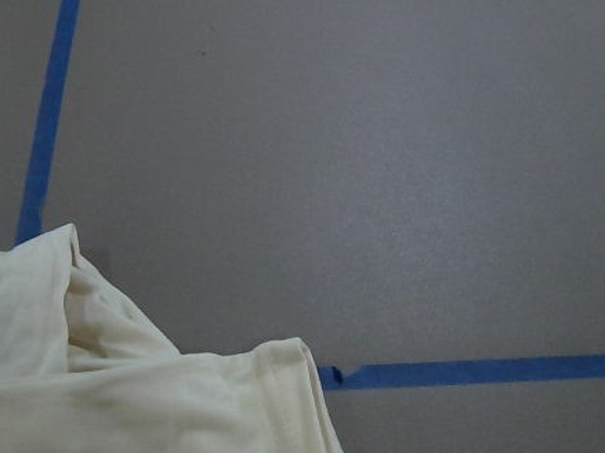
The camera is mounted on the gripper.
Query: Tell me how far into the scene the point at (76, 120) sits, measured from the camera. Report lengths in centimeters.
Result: I'd estimate 32.0 centimeters.
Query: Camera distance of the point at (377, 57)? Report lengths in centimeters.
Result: Maybe 35.9 centimeters.
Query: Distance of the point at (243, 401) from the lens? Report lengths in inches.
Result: The depth is 9.3 inches.
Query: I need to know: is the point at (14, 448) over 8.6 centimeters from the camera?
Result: yes
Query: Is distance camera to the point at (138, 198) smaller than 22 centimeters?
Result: no
